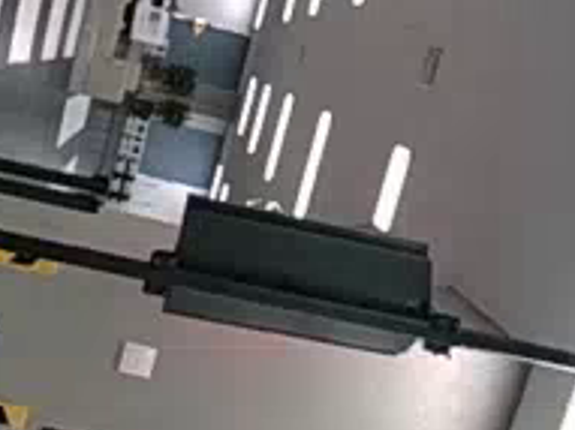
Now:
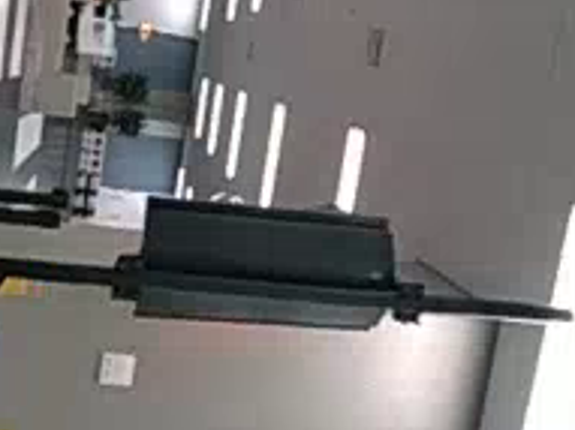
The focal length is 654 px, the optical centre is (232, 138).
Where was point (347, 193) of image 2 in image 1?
[386, 211]
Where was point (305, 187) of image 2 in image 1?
[343, 200]
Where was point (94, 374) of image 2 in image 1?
[114, 361]
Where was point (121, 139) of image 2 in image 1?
[164, 129]
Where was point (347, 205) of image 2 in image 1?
[385, 224]
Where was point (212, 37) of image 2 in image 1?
[265, 37]
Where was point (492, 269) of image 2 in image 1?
[528, 307]
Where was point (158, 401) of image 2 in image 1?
[174, 397]
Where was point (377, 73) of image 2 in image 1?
[430, 93]
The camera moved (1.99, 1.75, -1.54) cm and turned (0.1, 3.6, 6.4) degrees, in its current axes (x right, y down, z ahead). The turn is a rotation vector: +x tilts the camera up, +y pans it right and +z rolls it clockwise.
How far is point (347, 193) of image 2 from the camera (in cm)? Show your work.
In image 1: (386, 211)
Lens distortion: small
Without the rotation = (386, 211) rotated by (-0.1, -3.6, -6.4) degrees = (350, 196)
Parallax in x = 350 − 347 = 3 px, too small to triangulate
Depth by eye ≈ 458.8 cm
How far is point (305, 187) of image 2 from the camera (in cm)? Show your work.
In image 1: (343, 200)
Lens distortion: small
Without the rotation = (343, 200) rotated by (-0.1, -3.6, -6.4) degrees = (307, 190)
Parallax in y = 190 − 187 = 3 px, too small to triangulate
Depth by eye ≈ 552.7 cm
